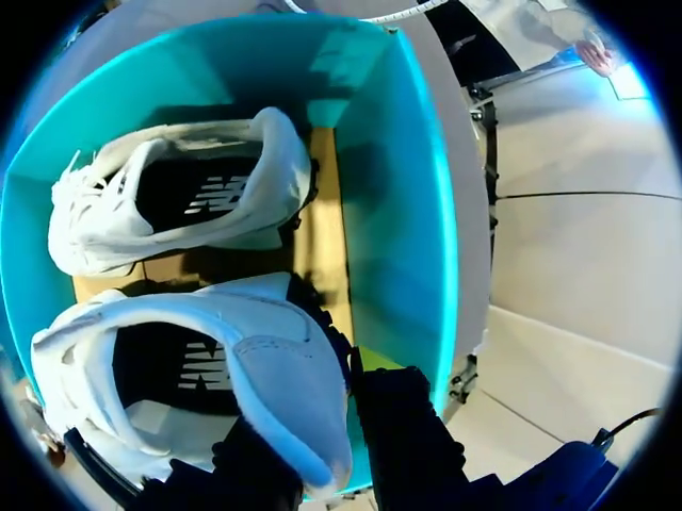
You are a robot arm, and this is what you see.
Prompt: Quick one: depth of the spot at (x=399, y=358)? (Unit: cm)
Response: 14.2cm.

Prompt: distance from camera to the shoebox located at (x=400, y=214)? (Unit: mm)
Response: 122mm.

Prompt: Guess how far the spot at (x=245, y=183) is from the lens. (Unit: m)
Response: 0.150m.

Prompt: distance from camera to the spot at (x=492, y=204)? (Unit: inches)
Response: 48.1in.

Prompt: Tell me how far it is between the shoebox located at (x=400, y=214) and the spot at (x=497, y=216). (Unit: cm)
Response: 147.1cm.

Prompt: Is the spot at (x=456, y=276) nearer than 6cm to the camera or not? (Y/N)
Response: N.

